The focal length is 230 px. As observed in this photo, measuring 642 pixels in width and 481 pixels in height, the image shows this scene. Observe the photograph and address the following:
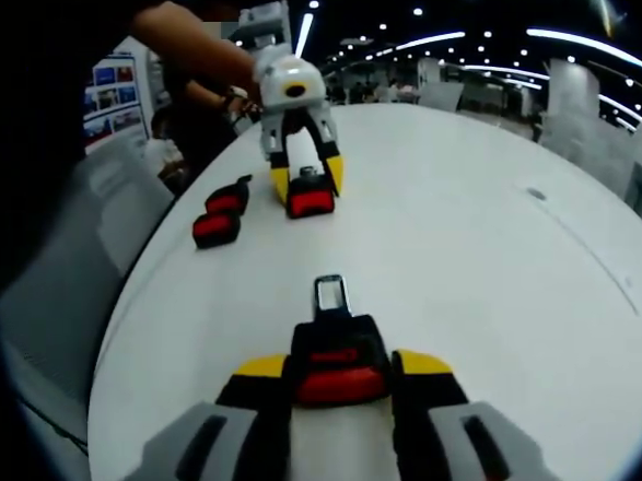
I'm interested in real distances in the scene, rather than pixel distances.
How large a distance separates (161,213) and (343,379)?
430 mm

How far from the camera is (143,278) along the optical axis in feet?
0.71

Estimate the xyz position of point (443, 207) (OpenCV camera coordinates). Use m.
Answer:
(0.142, -0.041, 0.241)

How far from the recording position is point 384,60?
4.68 meters

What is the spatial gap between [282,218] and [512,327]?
0.818 feet

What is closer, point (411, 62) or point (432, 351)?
point (432, 351)

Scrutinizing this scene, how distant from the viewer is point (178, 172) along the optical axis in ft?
5.13

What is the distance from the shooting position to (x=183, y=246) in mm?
253

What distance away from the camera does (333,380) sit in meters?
0.09

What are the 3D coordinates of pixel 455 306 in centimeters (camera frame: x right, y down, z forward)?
(9.5, 4.6, 13.9)

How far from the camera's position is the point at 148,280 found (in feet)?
0.69

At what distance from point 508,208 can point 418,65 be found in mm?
6590

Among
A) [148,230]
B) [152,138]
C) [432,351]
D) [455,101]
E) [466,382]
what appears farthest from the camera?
[152,138]

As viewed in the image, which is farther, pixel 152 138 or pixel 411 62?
pixel 411 62

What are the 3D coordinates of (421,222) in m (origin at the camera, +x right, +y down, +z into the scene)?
(0.104, -0.020, 0.223)

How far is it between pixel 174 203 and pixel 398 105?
4.610ft

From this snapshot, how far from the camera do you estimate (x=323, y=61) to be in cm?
497.3

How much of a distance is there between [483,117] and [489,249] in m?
6.02

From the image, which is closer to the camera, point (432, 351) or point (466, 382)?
point (466, 382)

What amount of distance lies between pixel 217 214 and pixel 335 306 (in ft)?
0.54

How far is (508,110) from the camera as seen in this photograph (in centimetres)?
343.5

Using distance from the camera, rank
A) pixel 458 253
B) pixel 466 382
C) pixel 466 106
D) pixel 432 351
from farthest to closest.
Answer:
pixel 466 106 > pixel 458 253 > pixel 432 351 > pixel 466 382

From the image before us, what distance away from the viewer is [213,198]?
269 mm
